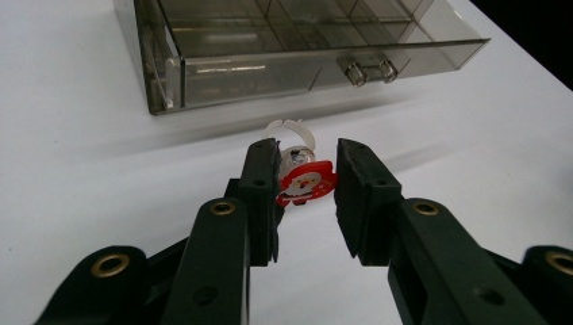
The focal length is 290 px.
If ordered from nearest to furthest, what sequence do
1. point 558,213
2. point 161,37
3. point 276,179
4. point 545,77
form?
point 276,179, point 161,37, point 558,213, point 545,77

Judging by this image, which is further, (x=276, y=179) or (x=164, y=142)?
(x=164, y=142)

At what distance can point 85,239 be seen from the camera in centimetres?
15.8

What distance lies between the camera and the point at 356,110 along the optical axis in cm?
27.9

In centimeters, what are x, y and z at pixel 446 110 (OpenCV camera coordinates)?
(17.7, -5.8, 32.3)

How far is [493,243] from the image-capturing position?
240 mm

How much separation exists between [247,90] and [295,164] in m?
0.066

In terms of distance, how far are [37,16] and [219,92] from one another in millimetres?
207

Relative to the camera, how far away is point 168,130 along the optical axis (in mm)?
209

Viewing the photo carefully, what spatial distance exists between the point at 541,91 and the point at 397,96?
0.269 metres

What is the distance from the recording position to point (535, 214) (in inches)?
10.76

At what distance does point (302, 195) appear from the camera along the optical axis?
0.097 meters

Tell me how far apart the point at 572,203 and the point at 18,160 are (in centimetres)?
46.7

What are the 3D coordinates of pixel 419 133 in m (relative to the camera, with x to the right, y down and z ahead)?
(0.131, -0.029, 0.288)

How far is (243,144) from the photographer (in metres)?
0.221

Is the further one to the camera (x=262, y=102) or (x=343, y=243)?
(x=262, y=102)

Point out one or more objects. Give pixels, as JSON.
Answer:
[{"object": "small Santa ring", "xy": [306, 182]}]

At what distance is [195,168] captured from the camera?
199 millimetres
